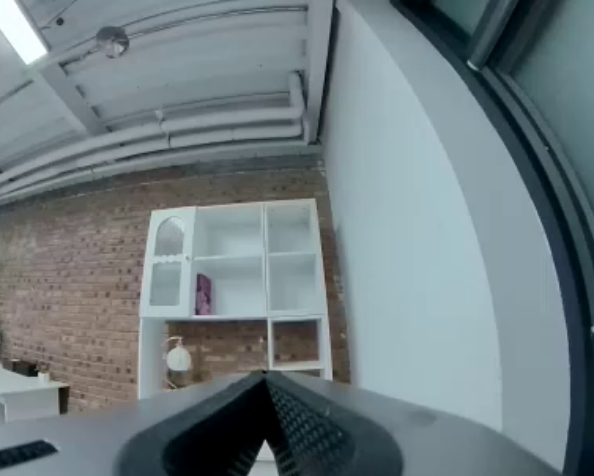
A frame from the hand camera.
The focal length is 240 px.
Input: Distance of point (352, 141) from the lens (feet)?
Output: 4.0
Input: Give me the depth of point (301, 180). Give it in feet.
Output: 6.2
Input: Give me the range from the camera to point (300, 298). Give it in feet.
Output: 4.7
Input: Give me the depth of point (325, 48). Give it in feet.
Output: 4.2
Input: Compared with point (60, 252), is point (345, 54) closer to the camera? (yes/no)
Output: yes
Input: the depth at point (92, 169) (feet)?
Output: 5.6
Input: how far away is point (325, 48) from point (352, 141)
Give it in feet.
Output: 2.2
